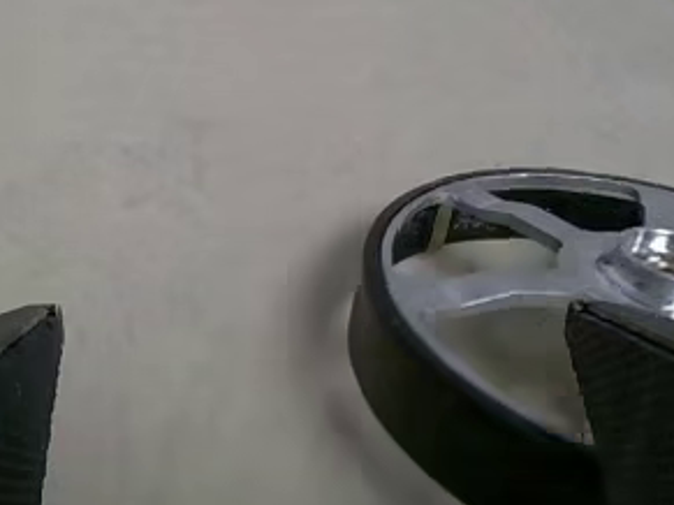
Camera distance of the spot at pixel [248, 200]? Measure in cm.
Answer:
13.7 cm
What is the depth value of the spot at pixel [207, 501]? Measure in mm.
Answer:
102 mm
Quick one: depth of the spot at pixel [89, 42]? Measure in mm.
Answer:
152 mm
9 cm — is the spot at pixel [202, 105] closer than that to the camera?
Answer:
nope
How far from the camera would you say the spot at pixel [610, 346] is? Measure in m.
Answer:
0.099 m
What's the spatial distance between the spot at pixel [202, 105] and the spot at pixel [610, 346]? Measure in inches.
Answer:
3.1 in
